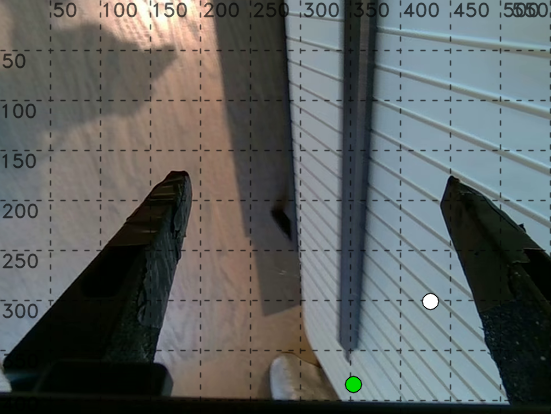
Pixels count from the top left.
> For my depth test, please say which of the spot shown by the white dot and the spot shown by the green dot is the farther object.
From the camera's viewpoint, the farther of the spot shown by the white dot and the spot shown by the green dot is the spot shown by the green dot.
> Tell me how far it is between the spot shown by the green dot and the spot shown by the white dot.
The segment joining the spot shown by the green dot and the spot shown by the white dot has a length of 23 cm.
